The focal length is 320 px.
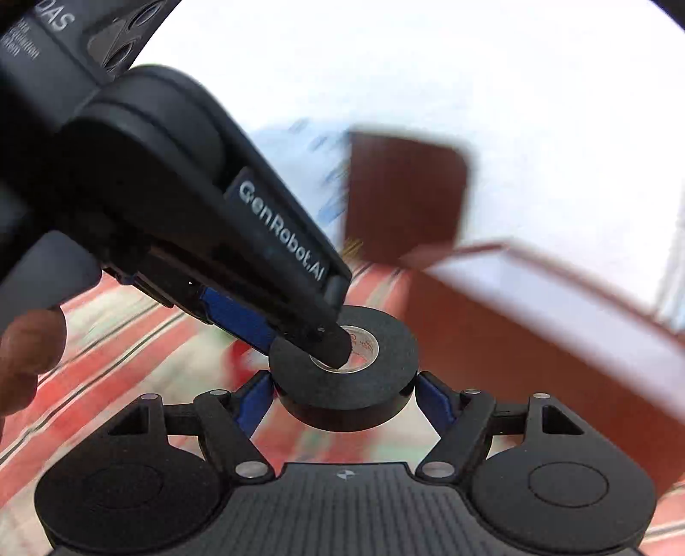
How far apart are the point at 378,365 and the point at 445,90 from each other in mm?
495

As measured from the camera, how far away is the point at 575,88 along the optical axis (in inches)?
13.34

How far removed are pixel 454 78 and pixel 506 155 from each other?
0.15m

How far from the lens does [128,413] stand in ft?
0.23

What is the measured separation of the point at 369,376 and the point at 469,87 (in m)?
0.51

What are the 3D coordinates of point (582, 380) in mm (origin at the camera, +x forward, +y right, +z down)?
(150, 143, 49)

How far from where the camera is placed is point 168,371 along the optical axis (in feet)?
0.81

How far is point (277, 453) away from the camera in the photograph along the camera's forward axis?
193 millimetres

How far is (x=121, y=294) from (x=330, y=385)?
396 millimetres

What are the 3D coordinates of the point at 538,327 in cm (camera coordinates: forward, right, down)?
(17.2, 11.9, 1.7)

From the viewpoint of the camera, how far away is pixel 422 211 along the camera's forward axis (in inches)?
19.14

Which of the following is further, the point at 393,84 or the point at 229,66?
the point at 229,66

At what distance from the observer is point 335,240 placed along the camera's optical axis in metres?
0.55

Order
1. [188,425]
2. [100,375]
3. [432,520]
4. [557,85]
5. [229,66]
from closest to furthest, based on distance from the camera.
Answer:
[432,520] < [188,425] < [100,375] < [557,85] < [229,66]

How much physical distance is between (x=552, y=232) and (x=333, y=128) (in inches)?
16.13

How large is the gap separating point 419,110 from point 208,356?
0.47 metres

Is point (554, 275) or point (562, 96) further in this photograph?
point (562, 96)

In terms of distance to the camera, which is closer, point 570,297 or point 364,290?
point 570,297

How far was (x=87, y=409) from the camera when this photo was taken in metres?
0.18

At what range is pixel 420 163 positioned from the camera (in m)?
0.46

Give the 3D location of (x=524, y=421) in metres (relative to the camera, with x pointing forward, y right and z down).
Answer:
(0.078, 0.052, 0.036)

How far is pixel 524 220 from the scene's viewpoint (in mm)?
461

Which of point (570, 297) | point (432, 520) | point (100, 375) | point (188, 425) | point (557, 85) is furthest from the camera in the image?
point (557, 85)
